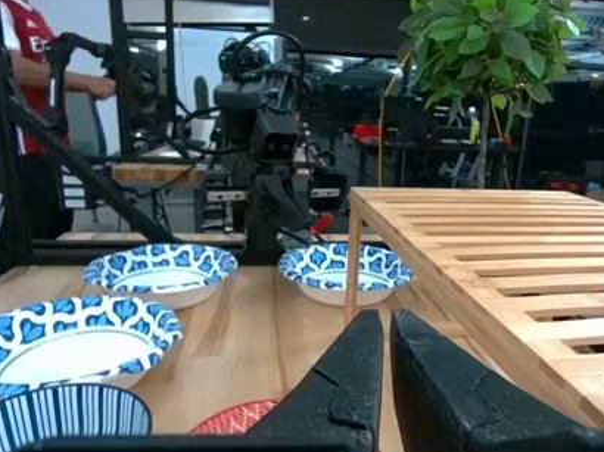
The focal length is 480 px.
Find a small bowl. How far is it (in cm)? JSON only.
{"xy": [165, 273], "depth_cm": 67.5}
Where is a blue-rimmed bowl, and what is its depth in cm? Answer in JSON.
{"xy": [83, 339], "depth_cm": 48.3}
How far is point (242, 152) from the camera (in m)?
0.579
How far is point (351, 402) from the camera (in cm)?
6.5
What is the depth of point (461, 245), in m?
0.305
